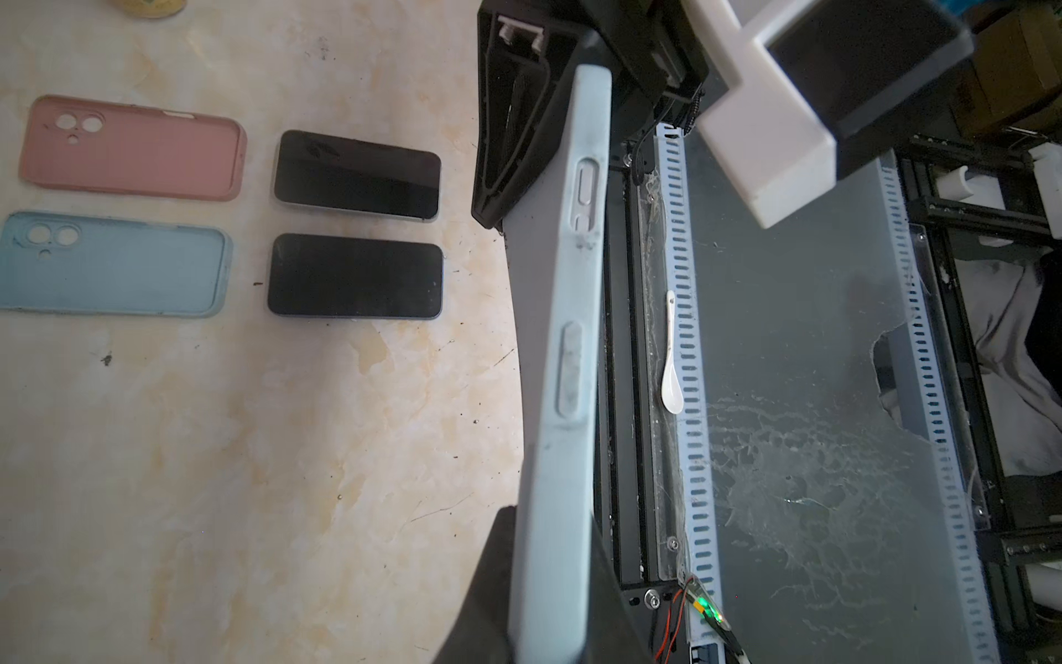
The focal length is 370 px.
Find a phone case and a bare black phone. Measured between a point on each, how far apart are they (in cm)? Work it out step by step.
Phone case: pixel (94, 146), depth ≈ 31.7 cm
Bare black phone: pixel (333, 278), depth ≈ 34.0 cm
Offset in the image plane ≈ 21.9 cm
Depth offset = 34.0 - 31.7 = 2.3 cm
Straight-line distance = √(offset in the image plane² + depth offset²) = √(21.9² + 2.3²) = 22.0 cm
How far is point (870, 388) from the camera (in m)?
0.473
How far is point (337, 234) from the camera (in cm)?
35.4
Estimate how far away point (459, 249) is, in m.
0.381
